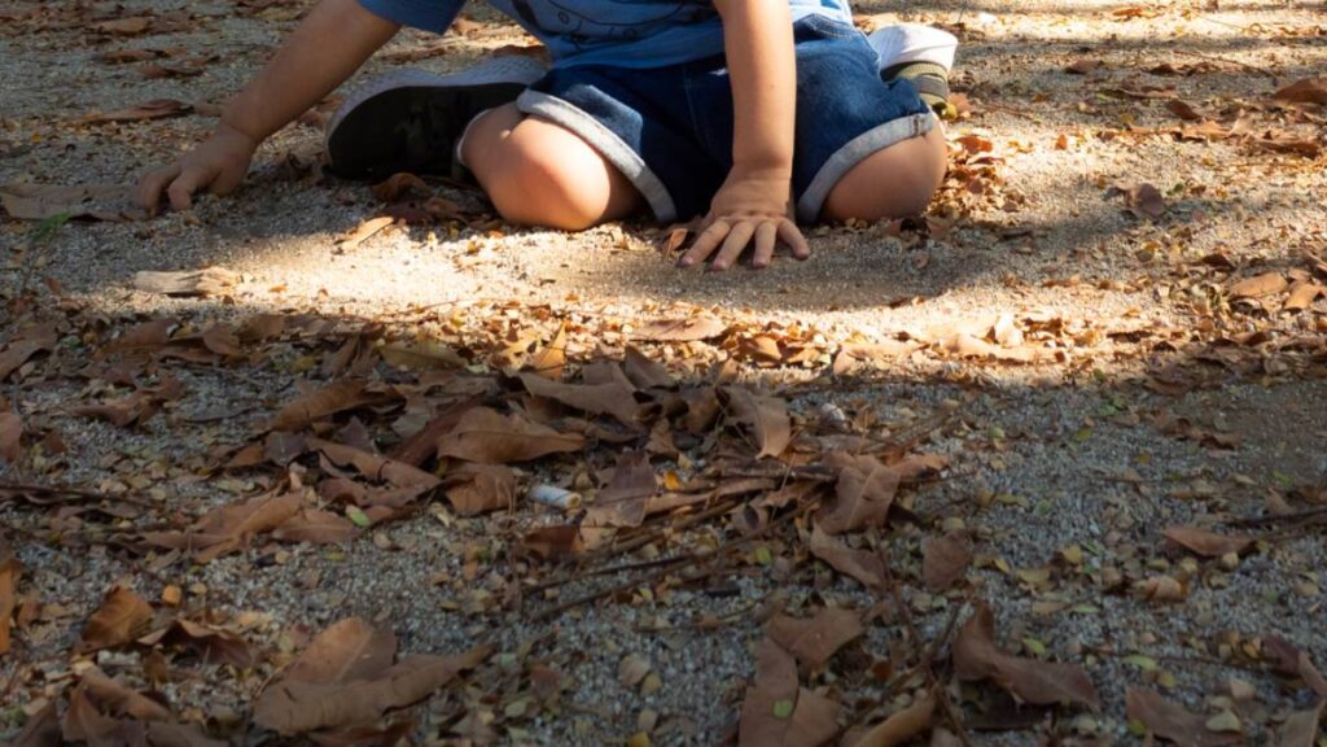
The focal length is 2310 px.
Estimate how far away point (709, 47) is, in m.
1.446
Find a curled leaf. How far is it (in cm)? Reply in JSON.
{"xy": [1016, 668], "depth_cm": 94.8}
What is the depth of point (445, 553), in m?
1.040
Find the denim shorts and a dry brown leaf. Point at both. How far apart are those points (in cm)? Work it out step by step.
Denim shorts: at (700, 118), depth: about 143.6 cm
Dry brown leaf: at (351, 682), depth: about 95.8 cm
Difference across the image: about 32.4 cm
Depth difference = 143.6 - 95.8 = 47.8 cm
Total distance = sqrt(difference across the image^2 + depth difference^2) = sqrt(32.4^2 + 47.8^2) = 57.7 cm
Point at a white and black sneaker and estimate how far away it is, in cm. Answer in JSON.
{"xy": [420, 117], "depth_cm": 151.0}
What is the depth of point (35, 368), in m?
1.222
